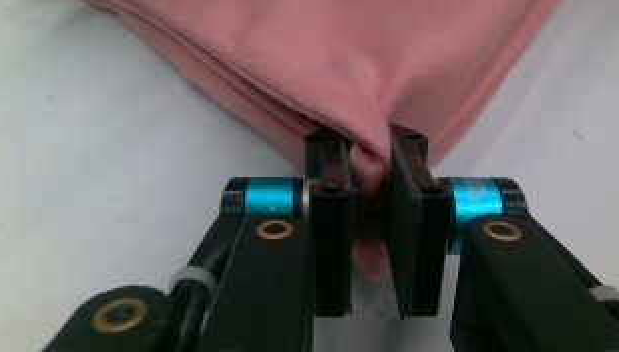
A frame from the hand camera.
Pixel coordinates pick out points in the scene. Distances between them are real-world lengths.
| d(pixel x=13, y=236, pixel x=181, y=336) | 7.6 cm. |
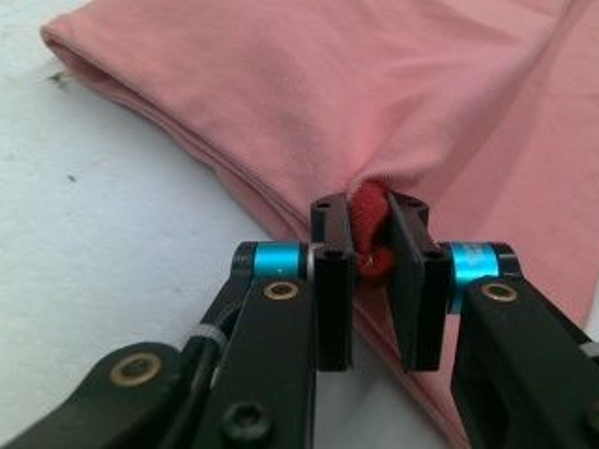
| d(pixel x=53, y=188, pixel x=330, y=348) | 9.6 cm. |
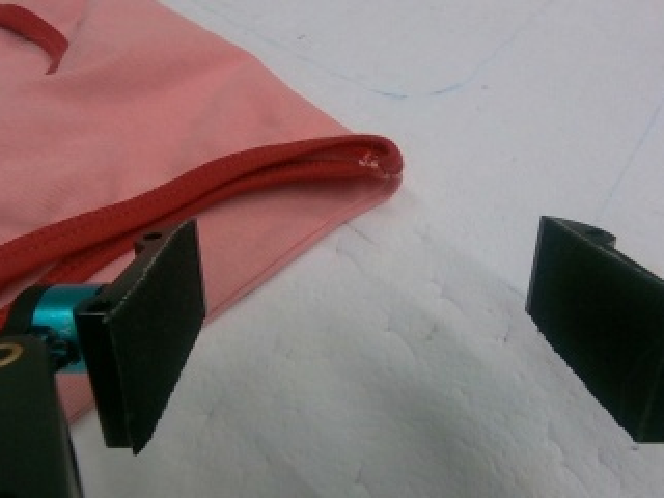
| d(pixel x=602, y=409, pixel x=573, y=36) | 19.2 cm. |
